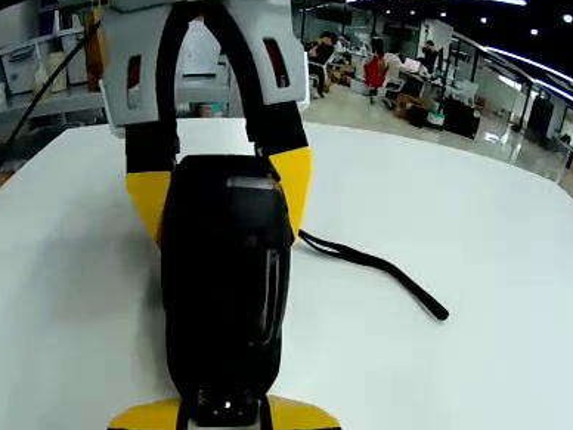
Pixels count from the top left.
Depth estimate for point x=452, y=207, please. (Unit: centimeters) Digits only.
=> 33.1
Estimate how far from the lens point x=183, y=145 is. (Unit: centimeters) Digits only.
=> 35.9
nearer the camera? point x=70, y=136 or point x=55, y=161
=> point x=55, y=161
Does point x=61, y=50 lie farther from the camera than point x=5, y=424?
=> Yes.
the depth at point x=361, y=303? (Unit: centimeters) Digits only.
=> 18.6
